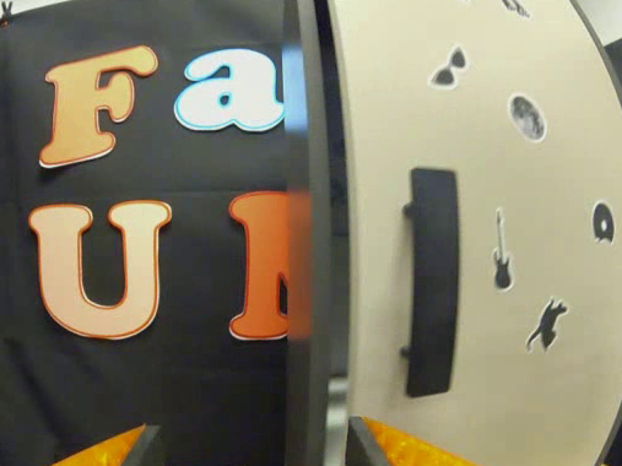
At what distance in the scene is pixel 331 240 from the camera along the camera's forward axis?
11.34 inches

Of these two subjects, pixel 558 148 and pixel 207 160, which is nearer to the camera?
pixel 558 148

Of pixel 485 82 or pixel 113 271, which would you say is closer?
pixel 485 82

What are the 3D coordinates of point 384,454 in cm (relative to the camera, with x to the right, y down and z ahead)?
(2.8, 8.4, 11.2)

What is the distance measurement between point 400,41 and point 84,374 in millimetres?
853

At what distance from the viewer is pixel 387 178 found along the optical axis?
28.0 centimetres

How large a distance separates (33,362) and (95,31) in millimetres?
938

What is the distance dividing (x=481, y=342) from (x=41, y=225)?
82.2cm

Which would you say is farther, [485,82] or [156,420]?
[156,420]

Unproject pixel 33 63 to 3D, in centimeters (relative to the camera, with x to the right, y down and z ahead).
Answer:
(-67.0, -50.6, 71.6)

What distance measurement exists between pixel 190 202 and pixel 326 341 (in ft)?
1.758

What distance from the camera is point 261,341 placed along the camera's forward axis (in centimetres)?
71.5

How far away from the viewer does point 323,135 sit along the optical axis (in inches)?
11.39

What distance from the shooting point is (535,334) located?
294 mm

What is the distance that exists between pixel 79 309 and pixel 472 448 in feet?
2.429

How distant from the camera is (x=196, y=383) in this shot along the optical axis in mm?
695

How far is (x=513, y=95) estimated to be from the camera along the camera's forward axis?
305 millimetres

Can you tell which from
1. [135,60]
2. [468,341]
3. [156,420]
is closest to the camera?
[468,341]

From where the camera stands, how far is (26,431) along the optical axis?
629 millimetres

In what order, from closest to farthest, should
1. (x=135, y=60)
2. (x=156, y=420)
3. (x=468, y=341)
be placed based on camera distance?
(x=468, y=341), (x=156, y=420), (x=135, y=60)

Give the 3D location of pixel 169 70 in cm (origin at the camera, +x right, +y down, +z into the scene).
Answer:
(-30.9, -43.1, 78.9)

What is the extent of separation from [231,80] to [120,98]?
9.99 inches

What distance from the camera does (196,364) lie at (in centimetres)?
69.9
